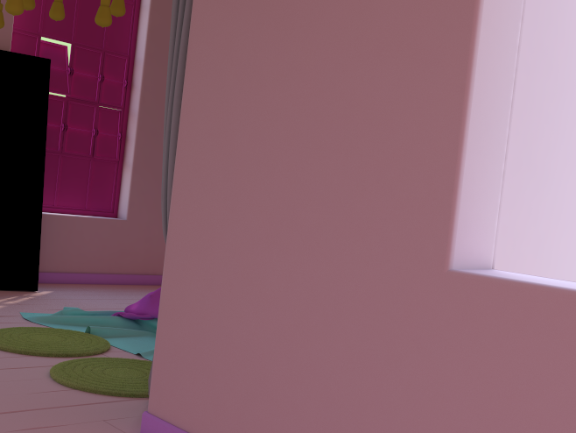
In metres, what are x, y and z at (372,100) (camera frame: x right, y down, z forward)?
(0.27, -0.38, 2.54)

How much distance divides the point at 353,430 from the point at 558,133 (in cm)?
127

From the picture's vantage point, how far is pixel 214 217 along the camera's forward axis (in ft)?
10.1

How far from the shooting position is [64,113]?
314 inches

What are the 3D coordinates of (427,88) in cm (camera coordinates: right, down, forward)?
(42, -39, 238)

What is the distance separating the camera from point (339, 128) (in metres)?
2.63

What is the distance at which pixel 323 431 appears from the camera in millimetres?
2585

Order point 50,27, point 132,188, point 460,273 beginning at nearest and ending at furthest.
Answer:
point 460,273 → point 50,27 → point 132,188

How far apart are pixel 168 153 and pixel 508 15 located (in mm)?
1618

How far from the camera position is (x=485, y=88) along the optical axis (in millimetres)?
2335

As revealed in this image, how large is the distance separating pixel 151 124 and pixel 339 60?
6.09 metres

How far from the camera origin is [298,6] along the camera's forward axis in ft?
9.23

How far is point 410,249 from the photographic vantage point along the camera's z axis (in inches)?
94.0

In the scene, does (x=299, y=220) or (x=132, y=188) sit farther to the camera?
(x=132, y=188)

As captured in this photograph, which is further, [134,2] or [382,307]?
[134,2]

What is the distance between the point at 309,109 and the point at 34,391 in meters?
2.11

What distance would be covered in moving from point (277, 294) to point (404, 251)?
1.91 ft

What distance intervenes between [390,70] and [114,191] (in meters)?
6.39

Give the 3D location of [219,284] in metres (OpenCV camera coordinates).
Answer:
(-0.27, 0.27, 3.02)

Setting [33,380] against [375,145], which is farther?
[33,380]

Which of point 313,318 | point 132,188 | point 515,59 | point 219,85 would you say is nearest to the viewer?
point 515,59

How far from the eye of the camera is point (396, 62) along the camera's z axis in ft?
8.12

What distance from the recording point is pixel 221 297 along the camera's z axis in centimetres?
301
